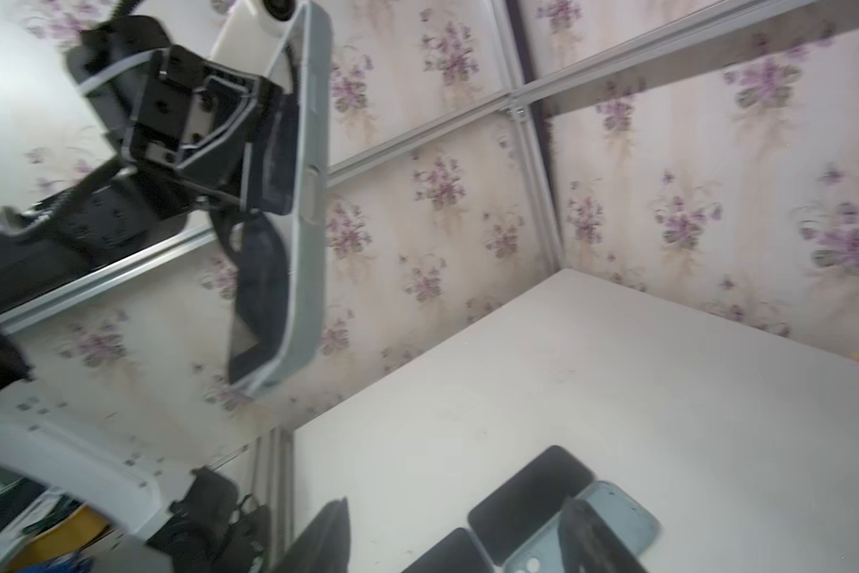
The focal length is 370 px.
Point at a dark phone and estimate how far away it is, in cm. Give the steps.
Position in the image: (508, 517)
Endpoints: (481, 542), (574, 457)
Size in pixels = √((574 − 481)² + (542 − 457)²) = 126 px
Real size ≈ 14.4 cm
Distance = focal length × real size ÷ size in pixels = 370 × 14.4 ÷ 126 = 42.3 cm
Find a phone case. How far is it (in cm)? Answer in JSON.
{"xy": [533, 571], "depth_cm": 37.0}
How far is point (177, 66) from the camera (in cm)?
21.2
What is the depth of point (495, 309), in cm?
92.7
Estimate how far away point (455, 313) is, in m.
0.888
